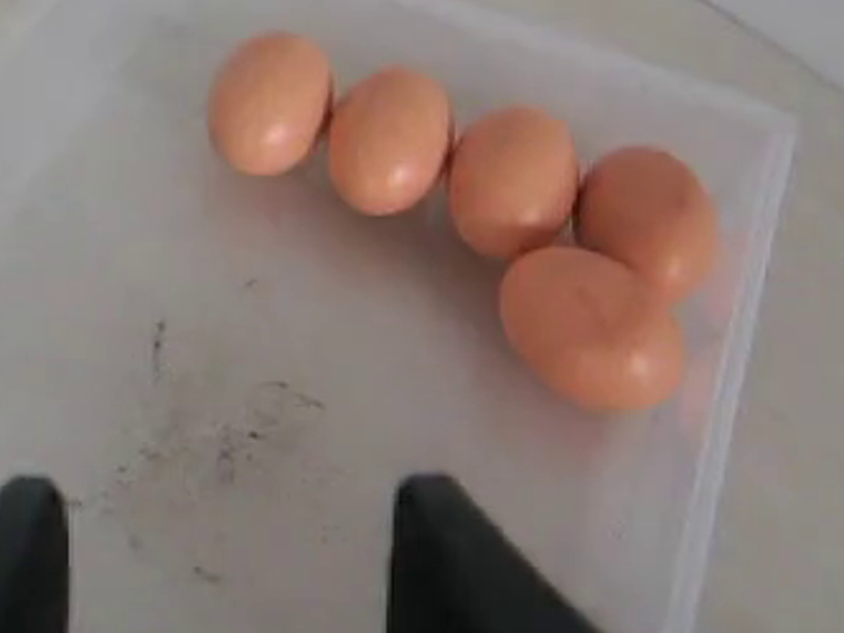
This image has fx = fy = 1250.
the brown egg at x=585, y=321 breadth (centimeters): 5.9
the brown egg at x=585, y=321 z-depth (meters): 0.369
